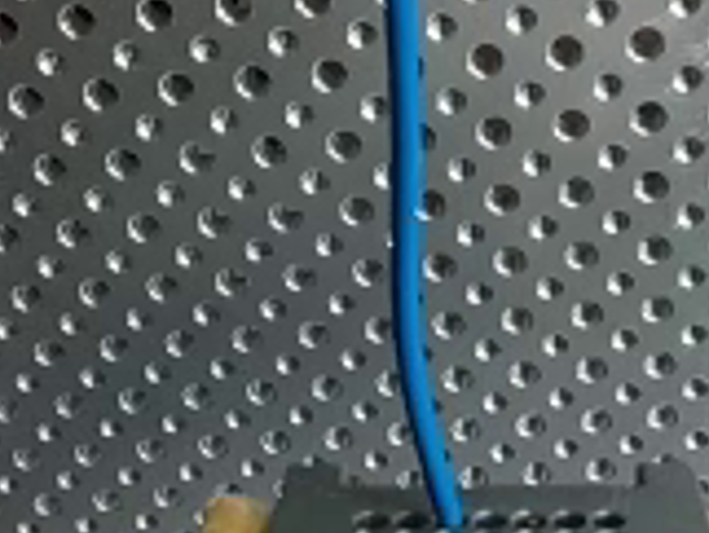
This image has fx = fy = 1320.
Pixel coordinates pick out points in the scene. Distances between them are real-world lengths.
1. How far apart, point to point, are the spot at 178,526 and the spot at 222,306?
92 millimeters
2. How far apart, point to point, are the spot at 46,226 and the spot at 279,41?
88 millimeters
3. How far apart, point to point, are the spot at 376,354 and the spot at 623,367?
73 millimeters
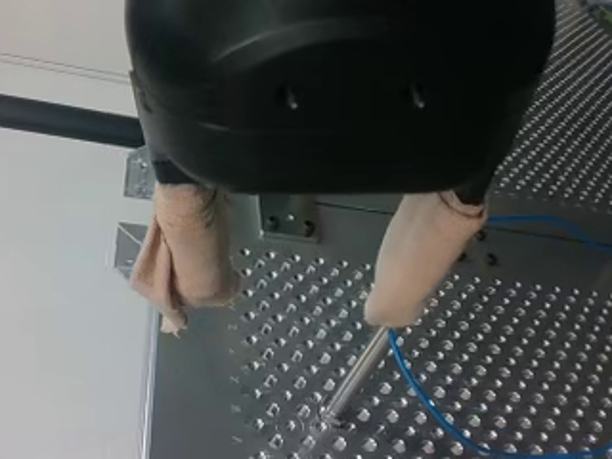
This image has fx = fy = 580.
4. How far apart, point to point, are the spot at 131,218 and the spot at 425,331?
248 millimeters
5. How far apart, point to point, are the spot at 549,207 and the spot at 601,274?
91 millimeters
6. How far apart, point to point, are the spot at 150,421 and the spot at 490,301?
293 millimeters
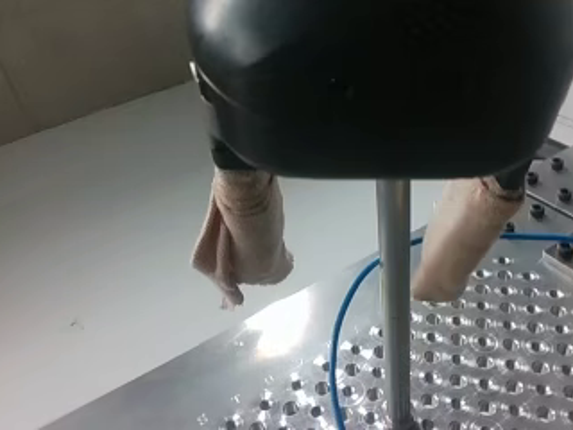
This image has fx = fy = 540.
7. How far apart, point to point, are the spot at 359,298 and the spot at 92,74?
2168 millimeters
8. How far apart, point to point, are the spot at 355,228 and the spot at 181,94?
1292 millimeters
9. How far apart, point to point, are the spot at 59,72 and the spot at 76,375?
1344 millimeters
